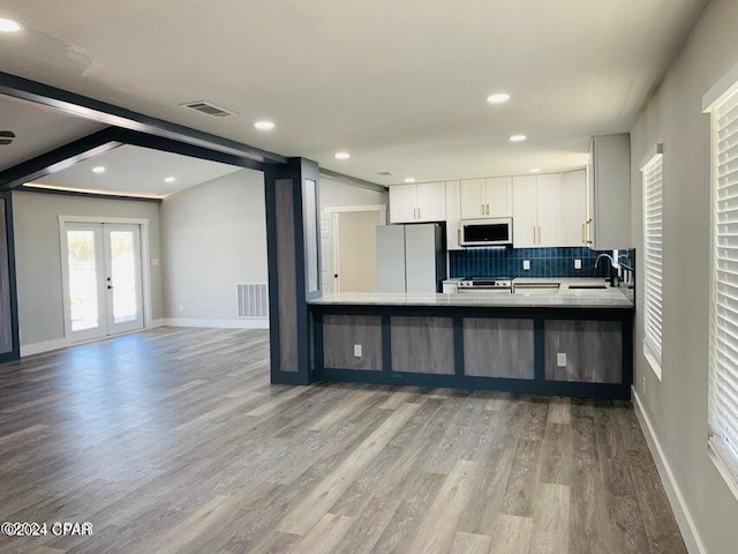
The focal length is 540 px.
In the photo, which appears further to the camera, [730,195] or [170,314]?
[170,314]

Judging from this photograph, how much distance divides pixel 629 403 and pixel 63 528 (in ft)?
13.6

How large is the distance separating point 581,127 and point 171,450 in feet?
13.1

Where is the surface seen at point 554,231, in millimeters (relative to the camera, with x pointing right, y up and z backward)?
(2417, 595, -7062)

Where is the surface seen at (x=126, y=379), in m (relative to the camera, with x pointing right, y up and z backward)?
(-2.72, -1.15, -6.07)

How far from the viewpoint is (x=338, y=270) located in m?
9.16

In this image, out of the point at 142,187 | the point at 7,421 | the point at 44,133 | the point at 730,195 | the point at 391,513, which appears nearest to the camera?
the point at 730,195

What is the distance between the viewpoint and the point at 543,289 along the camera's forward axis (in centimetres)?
679

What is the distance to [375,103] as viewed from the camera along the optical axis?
3.53m

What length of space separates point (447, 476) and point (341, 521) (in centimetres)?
79

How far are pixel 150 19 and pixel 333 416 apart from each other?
323cm

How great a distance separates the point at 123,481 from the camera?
329 cm

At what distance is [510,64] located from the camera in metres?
2.84

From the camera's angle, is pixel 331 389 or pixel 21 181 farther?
pixel 21 181

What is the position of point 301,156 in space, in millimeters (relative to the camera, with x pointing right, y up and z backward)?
(-668, 1194, -5359)

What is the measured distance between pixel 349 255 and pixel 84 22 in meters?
7.91

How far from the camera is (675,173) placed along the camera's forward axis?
2.72m

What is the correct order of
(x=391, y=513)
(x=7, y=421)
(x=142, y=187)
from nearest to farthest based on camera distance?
(x=391, y=513) → (x=7, y=421) → (x=142, y=187)

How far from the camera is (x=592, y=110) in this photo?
12.6 feet

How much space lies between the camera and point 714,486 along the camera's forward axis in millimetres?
2031

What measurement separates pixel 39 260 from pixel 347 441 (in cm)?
647

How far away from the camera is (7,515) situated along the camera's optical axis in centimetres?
290

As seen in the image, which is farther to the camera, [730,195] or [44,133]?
[44,133]
